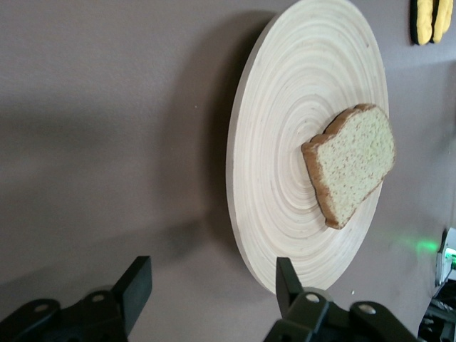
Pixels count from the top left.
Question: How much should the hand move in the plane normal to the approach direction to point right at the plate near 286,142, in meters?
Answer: right: 0.067 m / up: 0.083 m

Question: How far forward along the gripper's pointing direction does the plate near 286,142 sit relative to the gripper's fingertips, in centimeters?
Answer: 12.6 cm

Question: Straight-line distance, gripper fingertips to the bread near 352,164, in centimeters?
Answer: 24.4 cm

